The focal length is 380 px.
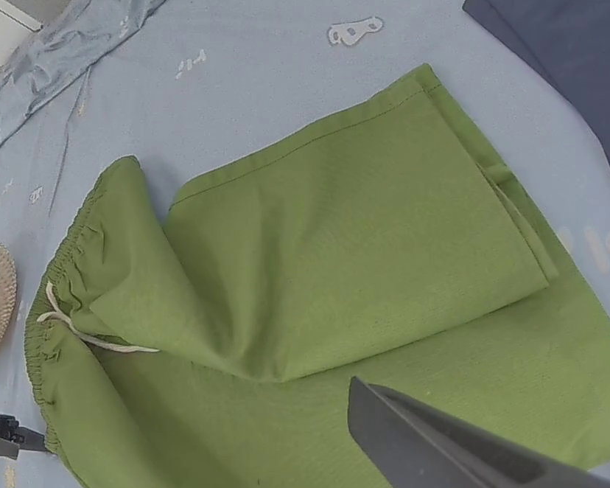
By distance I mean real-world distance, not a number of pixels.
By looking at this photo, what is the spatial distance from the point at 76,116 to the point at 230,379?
1.918 feet

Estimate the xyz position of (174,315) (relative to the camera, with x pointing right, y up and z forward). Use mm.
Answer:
(-87, -51, 253)

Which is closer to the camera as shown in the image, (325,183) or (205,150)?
(325,183)

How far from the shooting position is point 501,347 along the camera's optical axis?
0.676ft

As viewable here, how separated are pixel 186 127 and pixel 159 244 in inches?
7.18

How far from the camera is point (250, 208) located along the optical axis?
292mm

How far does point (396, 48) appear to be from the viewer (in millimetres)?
303

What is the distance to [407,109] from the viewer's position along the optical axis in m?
0.266

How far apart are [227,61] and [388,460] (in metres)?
0.425

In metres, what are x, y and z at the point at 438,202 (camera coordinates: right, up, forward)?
(0.081, 0.023, 0.236)

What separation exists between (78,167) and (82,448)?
1.409 ft

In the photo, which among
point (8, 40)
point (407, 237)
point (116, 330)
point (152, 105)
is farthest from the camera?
point (8, 40)

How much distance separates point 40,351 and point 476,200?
406 millimetres

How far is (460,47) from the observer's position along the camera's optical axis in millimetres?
277

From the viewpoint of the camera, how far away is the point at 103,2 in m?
0.586

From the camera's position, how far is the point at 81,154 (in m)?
0.525

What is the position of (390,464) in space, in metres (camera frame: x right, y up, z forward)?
(0.022, -0.049, 0.085)

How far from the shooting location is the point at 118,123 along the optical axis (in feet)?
1.618

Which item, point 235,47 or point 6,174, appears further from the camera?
point 6,174

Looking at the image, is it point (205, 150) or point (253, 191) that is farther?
point (205, 150)

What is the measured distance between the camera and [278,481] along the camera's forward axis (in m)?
0.234

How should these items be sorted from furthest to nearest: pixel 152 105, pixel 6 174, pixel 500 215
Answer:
pixel 6 174, pixel 152 105, pixel 500 215

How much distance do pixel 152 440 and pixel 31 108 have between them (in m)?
0.878
